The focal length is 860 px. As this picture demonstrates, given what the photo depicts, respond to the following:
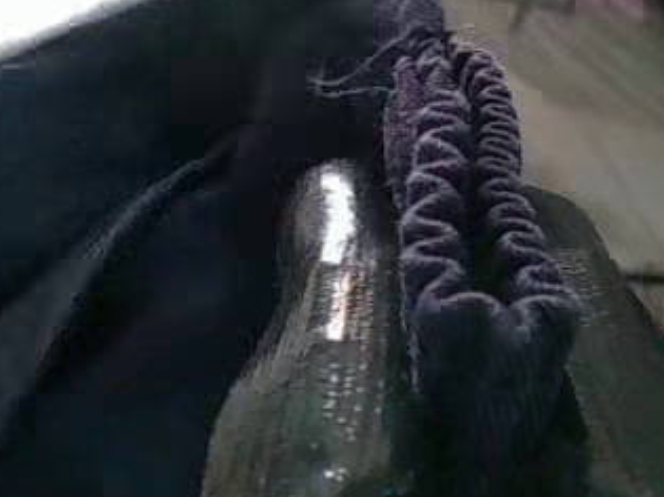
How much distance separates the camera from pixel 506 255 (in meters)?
0.063

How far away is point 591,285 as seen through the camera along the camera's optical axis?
7.0 centimetres

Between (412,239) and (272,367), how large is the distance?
14mm

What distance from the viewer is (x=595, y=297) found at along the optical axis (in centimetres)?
6.9

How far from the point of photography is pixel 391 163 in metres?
0.078

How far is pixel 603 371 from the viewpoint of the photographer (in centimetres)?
6.2

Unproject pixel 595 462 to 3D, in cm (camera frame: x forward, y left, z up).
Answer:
(5.7, -1.7, -1.4)

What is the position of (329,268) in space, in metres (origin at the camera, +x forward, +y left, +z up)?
(0.068, 0.000, -0.001)

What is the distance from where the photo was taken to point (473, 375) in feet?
0.189

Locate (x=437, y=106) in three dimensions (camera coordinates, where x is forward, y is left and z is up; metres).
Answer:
(0.075, -0.009, 0.013)

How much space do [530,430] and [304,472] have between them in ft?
0.050

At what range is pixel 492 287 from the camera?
64 millimetres

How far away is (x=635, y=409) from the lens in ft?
0.197

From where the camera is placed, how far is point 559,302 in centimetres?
5.8
